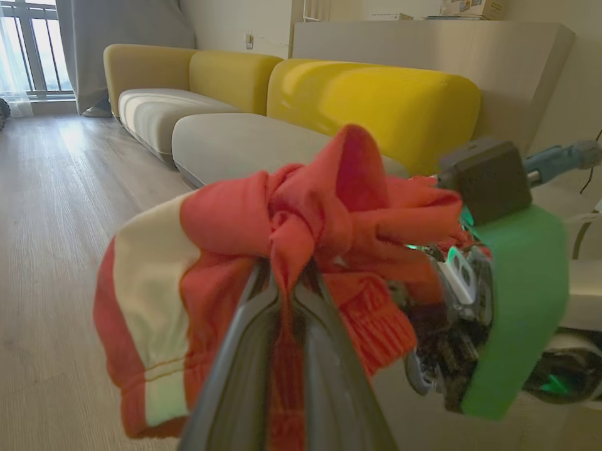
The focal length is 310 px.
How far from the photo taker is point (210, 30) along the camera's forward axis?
273.6 centimetres

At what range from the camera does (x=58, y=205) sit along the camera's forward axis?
1.30 m

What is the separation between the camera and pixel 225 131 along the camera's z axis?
1310 millimetres

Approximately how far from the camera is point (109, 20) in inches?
101.42

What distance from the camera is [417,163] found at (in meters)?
1.19

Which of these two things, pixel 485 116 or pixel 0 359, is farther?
pixel 485 116

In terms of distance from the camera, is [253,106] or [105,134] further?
[105,134]

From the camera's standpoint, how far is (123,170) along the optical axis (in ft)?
5.64

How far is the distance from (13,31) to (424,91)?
11.687 ft

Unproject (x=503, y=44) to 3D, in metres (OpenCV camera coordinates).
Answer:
(0.770, -0.689, 1.132)

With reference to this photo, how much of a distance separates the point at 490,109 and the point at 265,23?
1702 millimetres

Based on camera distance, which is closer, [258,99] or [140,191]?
[140,191]

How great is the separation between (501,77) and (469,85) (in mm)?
146

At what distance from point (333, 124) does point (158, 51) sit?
1.86 m

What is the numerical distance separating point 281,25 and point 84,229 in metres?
1.77

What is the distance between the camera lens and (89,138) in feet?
7.31

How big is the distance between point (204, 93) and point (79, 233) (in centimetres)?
167.2

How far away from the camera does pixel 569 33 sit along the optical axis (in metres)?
1.08

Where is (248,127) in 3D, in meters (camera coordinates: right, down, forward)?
(-0.240, -0.447, 1.379)

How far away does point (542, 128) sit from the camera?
50.34 inches

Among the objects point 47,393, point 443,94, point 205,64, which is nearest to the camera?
point 47,393

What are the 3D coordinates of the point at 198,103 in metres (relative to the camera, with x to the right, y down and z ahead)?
(-0.626, -0.748, 1.830)

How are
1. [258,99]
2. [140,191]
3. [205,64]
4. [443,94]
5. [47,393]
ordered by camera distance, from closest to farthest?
1. [47,393]
2. [443,94]
3. [140,191]
4. [258,99]
5. [205,64]
